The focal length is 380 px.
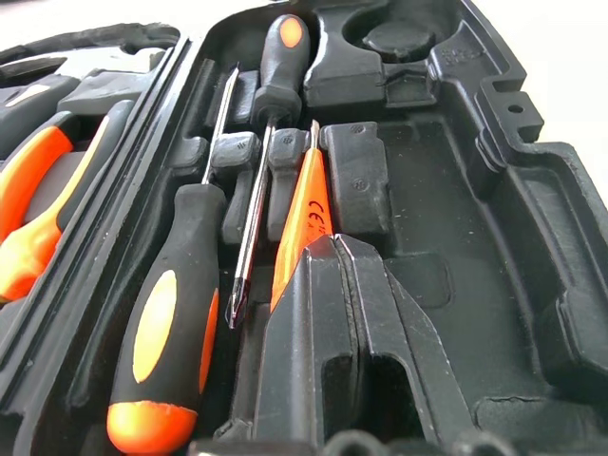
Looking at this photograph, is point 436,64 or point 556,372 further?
point 436,64

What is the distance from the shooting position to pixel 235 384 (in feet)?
0.32

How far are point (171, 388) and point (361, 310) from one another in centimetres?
5.4

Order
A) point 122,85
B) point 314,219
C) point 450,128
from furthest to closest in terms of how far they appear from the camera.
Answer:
point 122,85, point 450,128, point 314,219

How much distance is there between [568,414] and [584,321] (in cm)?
2.4

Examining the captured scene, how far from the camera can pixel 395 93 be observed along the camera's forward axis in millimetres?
161

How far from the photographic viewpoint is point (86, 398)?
9.4 cm

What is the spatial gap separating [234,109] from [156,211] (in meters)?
0.06

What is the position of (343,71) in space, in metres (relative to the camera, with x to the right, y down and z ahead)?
(0.017, -0.069, 0.165)

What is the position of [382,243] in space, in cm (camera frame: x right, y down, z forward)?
(2.4, 0.5, 11.7)

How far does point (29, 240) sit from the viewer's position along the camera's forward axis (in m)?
0.12

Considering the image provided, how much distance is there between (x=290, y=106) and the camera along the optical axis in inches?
6.11

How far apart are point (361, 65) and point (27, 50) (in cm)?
20.8

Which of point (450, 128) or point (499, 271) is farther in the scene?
point (450, 128)

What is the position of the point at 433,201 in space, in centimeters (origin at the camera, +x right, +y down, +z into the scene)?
(4.5, -1.0, 13.1)

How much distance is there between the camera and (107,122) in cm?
16.2

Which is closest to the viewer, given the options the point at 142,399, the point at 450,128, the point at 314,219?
the point at 142,399

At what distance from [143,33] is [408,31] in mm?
149

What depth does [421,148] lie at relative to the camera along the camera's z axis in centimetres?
14.7

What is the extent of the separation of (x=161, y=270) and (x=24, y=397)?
43mm

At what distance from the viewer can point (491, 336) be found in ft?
0.33

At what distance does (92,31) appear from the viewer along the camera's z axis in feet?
0.73

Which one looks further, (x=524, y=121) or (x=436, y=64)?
(x=436, y=64)
